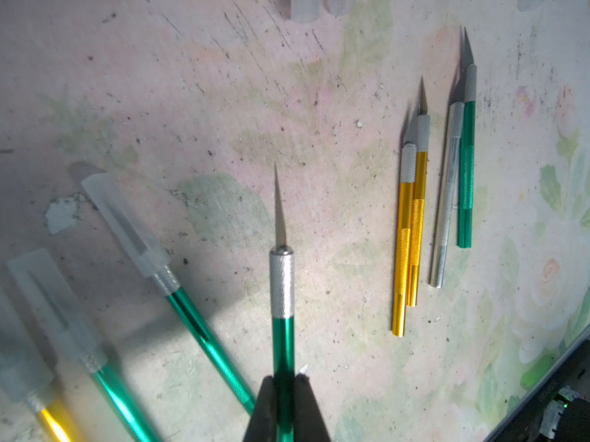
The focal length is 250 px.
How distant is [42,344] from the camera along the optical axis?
0.090 m

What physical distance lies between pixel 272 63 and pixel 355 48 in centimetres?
4.8

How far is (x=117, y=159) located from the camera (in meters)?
0.097

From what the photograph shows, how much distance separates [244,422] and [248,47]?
0.172 m

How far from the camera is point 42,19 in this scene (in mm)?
85

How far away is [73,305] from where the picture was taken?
0.093 meters

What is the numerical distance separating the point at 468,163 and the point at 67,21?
0.708 feet

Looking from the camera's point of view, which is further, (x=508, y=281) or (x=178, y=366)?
(x=508, y=281)

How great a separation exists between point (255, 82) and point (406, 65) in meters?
0.093

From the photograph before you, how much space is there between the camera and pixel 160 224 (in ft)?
0.345

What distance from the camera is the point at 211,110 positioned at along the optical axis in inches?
4.33

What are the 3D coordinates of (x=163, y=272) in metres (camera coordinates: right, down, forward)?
(-0.054, 0.020, 0.102)

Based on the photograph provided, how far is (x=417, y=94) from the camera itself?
159mm

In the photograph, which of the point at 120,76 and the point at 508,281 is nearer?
the point at 120,76

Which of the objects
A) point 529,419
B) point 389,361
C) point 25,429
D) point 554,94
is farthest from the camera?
point 529,419

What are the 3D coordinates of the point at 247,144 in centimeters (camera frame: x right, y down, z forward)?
(-2.2, -3.2, 11.8)

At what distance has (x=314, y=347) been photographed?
145 mm

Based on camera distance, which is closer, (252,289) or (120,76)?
(120,76)

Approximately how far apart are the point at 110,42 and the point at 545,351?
0.413 m

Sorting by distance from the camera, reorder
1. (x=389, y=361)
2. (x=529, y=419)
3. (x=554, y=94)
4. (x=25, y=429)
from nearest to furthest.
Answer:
(x=25, y=429), (x=389, y=361), (x=554, y=94), (x=529, y=419)

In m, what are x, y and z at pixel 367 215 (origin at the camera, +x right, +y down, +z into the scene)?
(0.042, -0.002, 0.152)

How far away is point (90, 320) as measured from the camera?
0.317ft

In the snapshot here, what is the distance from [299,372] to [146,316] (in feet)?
0.286
